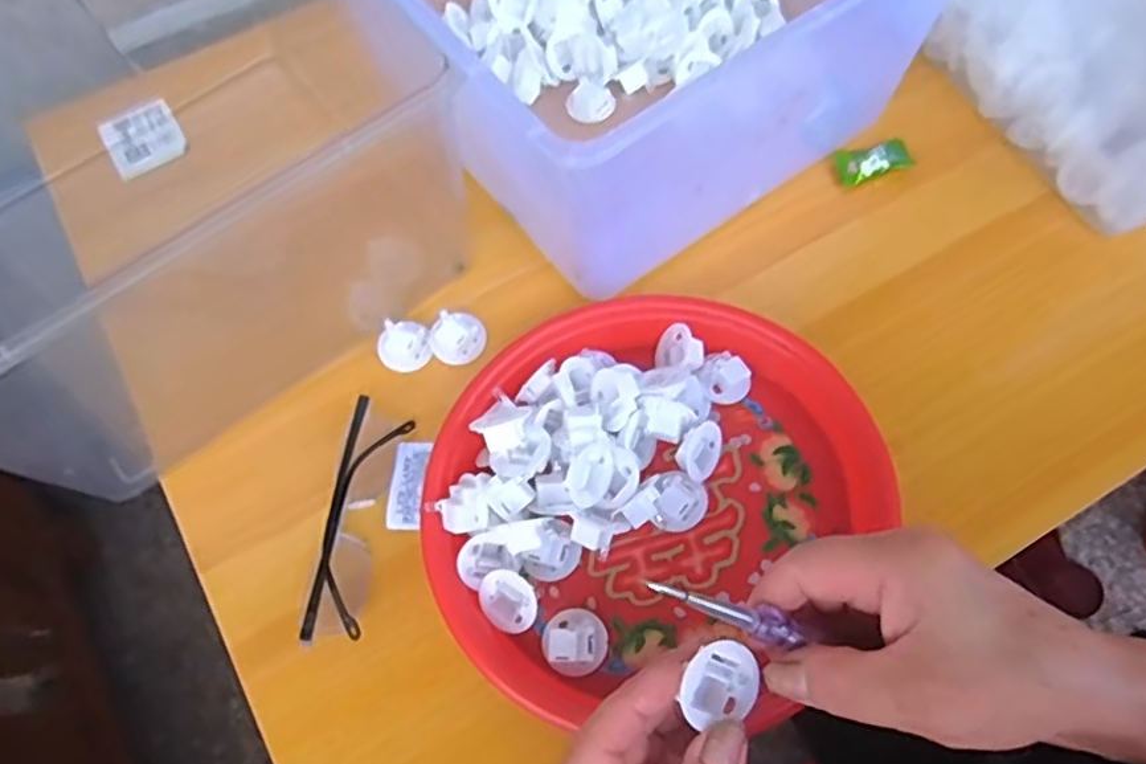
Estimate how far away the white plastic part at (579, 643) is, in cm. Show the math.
Endpoints: (574, 608), (574, 678)
Real size ≈ 3.5 cm
Size in pixels = 678 - 608 = 70 px
Focal length ≈ 750 px
Depth = focal length × real size / size in pixels = 750 × 3.5 / 70 = 37.5 cm
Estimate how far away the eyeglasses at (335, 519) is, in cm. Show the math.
Endpoints: (366, 394), (300, 643)
Real size ≈ 13.8 cm
Size in pixels = √((366 - 300)² + (643 - 394)²) = 258 px
Depth = focal length × real size / size in pixels = 750 × 13.8 / 258 = 40.1 cm
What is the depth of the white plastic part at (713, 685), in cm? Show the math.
Endpoints: (713, 641), (713, 726)
Real size ≈ 3.1 cm
Size in pixels = 726 - 641 = 85 px
Depth = focal length × real size / size in pixels = 750 × 3.1 / 85 = 27.4 cm
